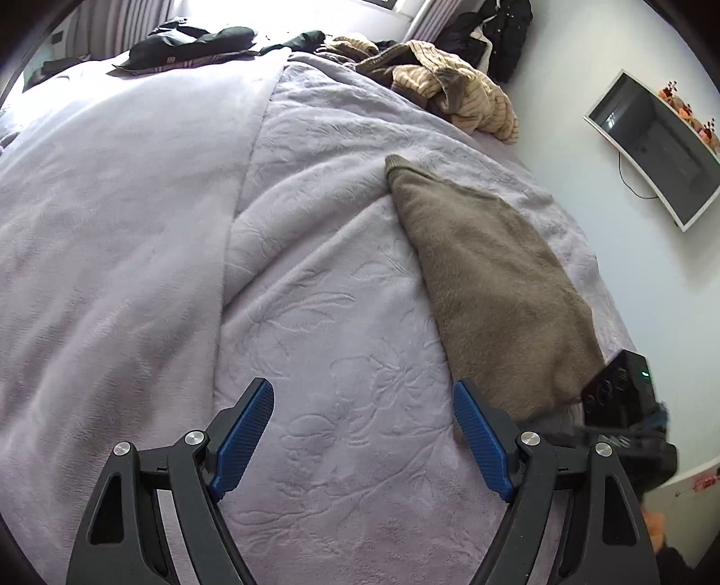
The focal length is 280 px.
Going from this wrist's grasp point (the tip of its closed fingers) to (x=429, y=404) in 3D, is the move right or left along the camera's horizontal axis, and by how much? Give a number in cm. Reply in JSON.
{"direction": "right", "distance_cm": 4.7}

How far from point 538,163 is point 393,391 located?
1627 millimetres

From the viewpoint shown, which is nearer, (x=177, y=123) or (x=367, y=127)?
(x=177, y=123)

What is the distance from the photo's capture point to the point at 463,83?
0.451 metres

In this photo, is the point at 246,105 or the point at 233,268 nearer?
the point at 233,268

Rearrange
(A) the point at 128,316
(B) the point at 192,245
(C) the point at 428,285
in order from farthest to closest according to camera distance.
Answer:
(C) the point at 428,285 → (B) the point at 192,245 → (A) the point at 128,316

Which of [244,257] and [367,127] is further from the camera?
[367,127]

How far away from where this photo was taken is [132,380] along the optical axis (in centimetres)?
11.9

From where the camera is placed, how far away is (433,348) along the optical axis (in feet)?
0.680

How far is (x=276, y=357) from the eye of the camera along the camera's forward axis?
168 mm

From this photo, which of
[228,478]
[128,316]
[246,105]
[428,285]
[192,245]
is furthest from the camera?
[246,105]

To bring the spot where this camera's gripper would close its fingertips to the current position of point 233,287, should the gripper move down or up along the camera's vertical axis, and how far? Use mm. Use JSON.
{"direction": "up", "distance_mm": 48}

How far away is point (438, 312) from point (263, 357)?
0.138 metres

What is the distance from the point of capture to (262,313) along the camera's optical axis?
0.179 m

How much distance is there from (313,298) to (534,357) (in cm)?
18.7

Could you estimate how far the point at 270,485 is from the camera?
12.1 cm

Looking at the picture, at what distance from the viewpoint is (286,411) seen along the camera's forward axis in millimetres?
151

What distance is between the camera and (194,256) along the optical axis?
0.568 ft

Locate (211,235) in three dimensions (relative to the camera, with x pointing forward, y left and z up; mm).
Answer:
(188, 116, 56)

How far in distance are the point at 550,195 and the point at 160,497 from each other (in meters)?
0.765

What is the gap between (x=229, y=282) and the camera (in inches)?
6.99

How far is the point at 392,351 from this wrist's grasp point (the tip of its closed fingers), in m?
0.069

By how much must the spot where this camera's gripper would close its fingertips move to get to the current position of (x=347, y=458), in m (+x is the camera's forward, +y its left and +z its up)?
(0.013, 0.008, -0.052)

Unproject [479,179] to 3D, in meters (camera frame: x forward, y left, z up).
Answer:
(0.398, -0.194, 0.212)

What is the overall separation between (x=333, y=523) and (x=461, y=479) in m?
0.089

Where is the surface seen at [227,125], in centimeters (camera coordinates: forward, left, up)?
(26.7, 16.9, 23.0)
